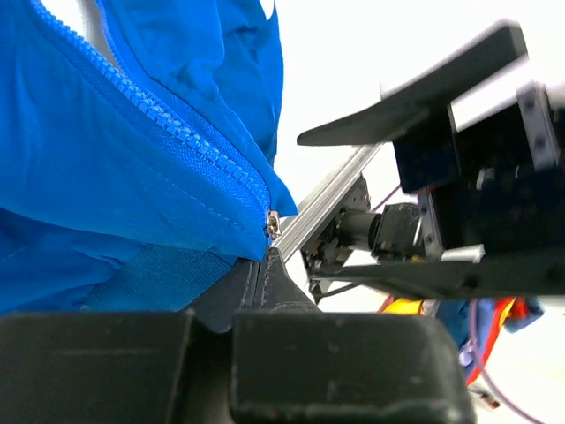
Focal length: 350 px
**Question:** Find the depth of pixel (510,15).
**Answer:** 51 centimeters.

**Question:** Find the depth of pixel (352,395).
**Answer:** 3 centimeters.

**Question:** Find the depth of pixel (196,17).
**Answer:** 19 centimeters.

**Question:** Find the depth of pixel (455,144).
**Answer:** 20 centimeters.

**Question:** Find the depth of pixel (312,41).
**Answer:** 44 centimeters.

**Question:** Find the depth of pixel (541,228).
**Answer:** 16 centimeters.

